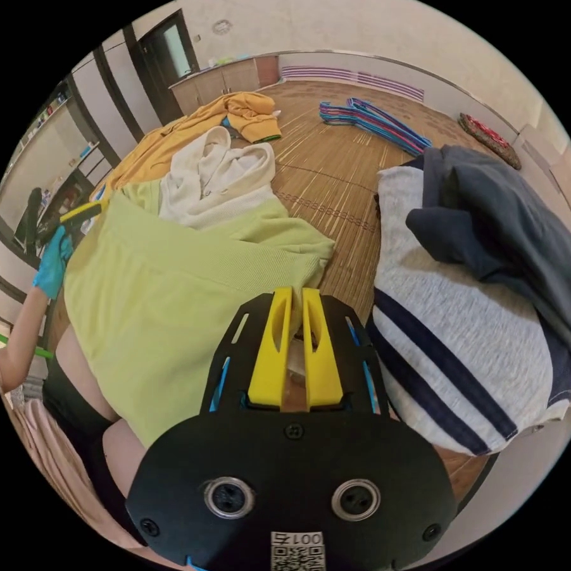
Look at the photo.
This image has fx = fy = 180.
### what depth is point (276,205) at
I'd estimate 9.8 in.

### Find the depth of point (282,199).
Its depth is about 11.4 in.

### How far is point (304,221) from where the picture was taken?
Point (304,221) sits about 9.2 in away.

### I want to know how far point (311,226) is from point (276,205).
Roughly 2.5 in.

